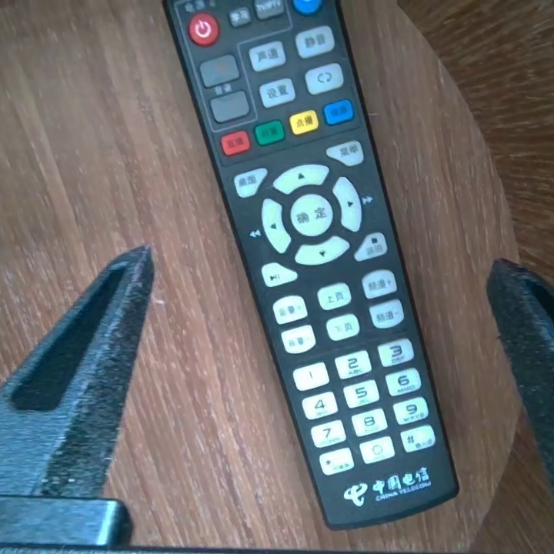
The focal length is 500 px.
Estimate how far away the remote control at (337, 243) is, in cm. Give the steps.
Physical size ≈ 4.9 cm
Endpoints: (246, 269), (394, 228)
Size in pixels = √((394 - 246)² + (269 - 228)²) = 154 px
Depth = focal length · physical size / size in pixels = 500 · 4.9 / 154 = 15.9 cm
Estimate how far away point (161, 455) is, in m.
0.19
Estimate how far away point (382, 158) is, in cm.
17.1
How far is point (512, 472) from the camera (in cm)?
19.6
